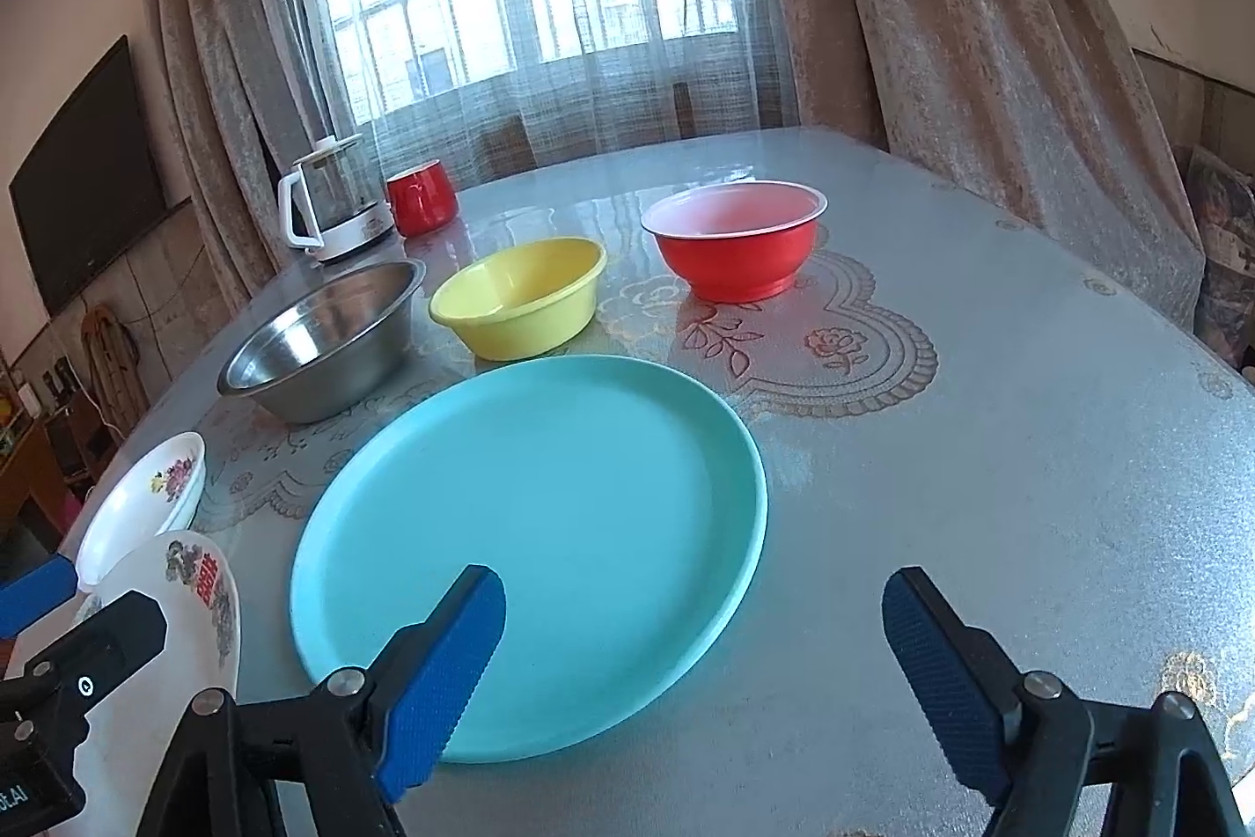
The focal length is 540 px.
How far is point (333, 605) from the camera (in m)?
0.179
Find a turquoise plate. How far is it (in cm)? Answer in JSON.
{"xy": [608, 485], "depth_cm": 21.9}
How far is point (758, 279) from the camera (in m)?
0.312
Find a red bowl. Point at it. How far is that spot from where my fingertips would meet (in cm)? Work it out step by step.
Where the fingertips would meet: at (697, 569), depth ≈ 12.9 cm
Red bowl: at (740, 238), depth ≈ 27.9 cm
Ahead = object depth - fingertip depth = 27.9 - 12.9 = 15.0 cm
Right of the fingertips ≈ 2.5 cm
Down from the fingertips ≈ -13.4 cm
Distance = sqrt(ahead^2 + right^2 + down^2) = sqrt(15.0^2 + 2.5^2 + (-13.4)^2) = 20.3 cm
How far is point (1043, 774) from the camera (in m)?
0.047
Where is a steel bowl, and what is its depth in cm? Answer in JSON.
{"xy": [310, 334], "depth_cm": 35.2}
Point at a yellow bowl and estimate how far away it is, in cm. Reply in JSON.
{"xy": [510, 322], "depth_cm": 28.0}
